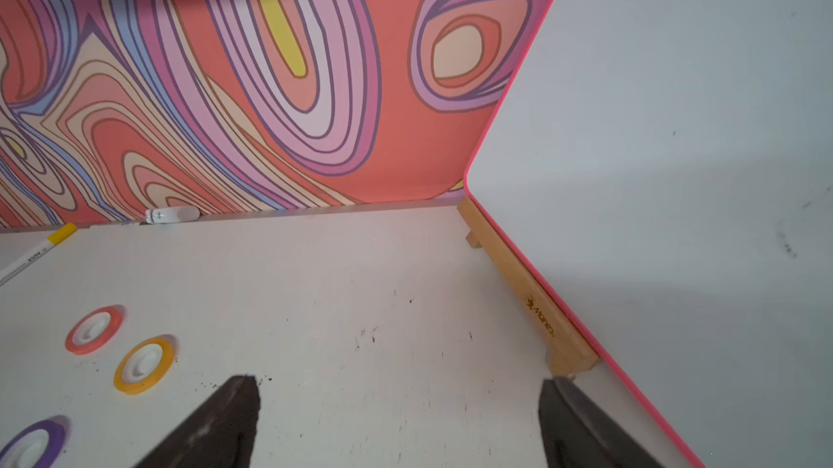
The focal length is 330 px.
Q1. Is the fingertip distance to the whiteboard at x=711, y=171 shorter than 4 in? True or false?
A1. false

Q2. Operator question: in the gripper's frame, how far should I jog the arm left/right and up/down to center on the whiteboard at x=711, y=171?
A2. right: 6.9 in, up: 0.9 in

